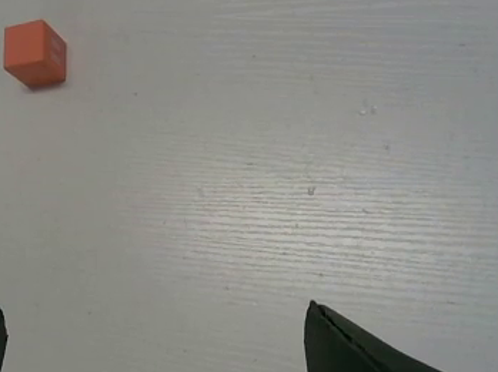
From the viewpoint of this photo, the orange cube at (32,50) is 35.4cm away.
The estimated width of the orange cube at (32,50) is 4.0cm.
